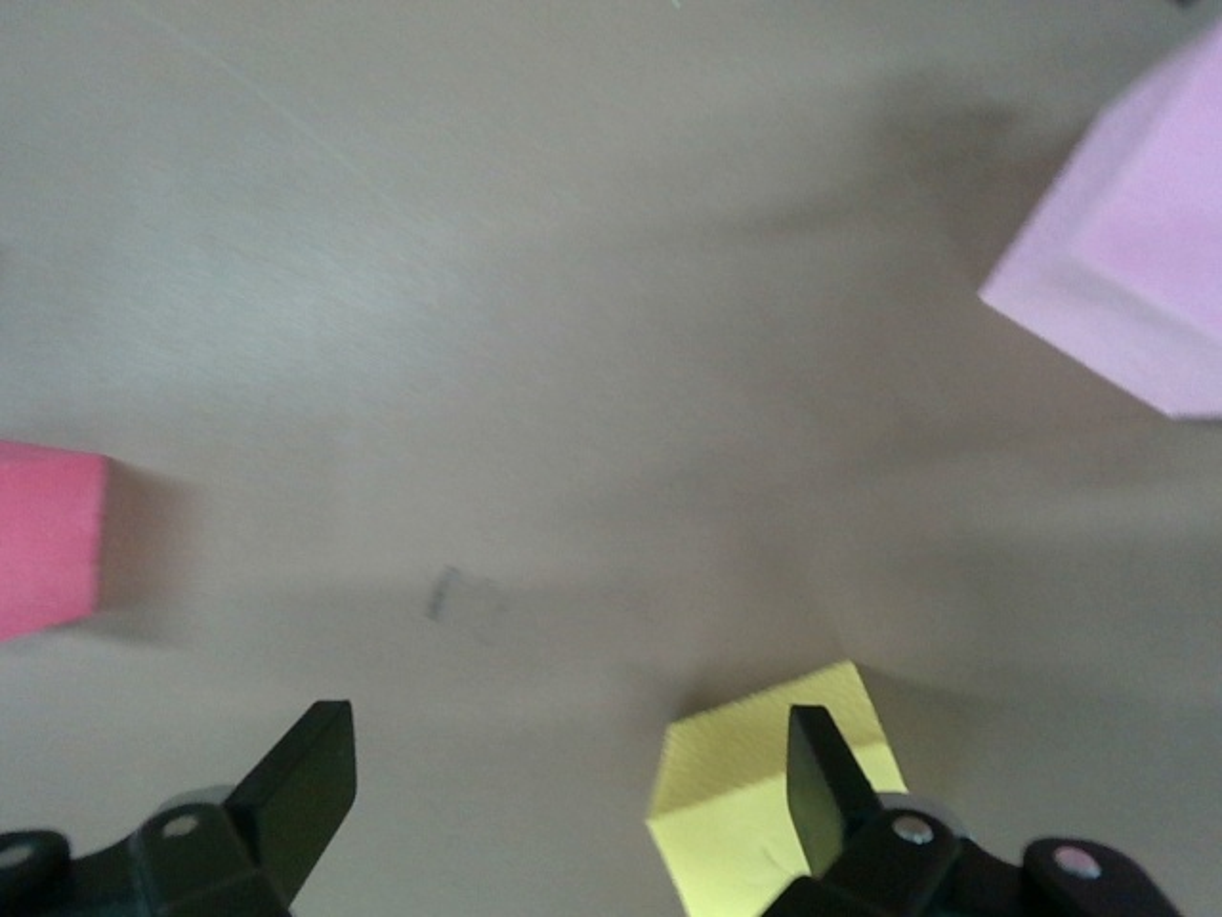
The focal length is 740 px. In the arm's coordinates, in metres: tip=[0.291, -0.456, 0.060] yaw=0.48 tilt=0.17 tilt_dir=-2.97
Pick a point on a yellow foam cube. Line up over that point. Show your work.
Yellow foam cube: at (764, 784)
Going straight down, the gripper lands at: (620, 656)
Offset right in the picture ~ 0.042 m
Offset up in the picture ~ -0.012 m
Picture right, in the arm's axes = (cos(yaw), sin(yaw)) = (cos(0.48), sin(0.48)) = (0.887, 0.462)
Picture up, in the arm's axes = (-sin(yaw), cos(yaw)) = (-0.462, 0.887)
Move = offset right * picture right + offset up * picture up = 0.042 * (0.887, 0.462) + (-0.012) * (-0.462, 0.887) = (0.043, 0.009) m
Goal = tip + move = (0.291, -0.456) + (0.043, 0.009) = (0.334, -0.447) m
Length of the move = sqrt(0.043**2 + 0.009**2) = 0.044 m
Lined up already (within 0.02 m)? 0.044 >= 0.02, so no
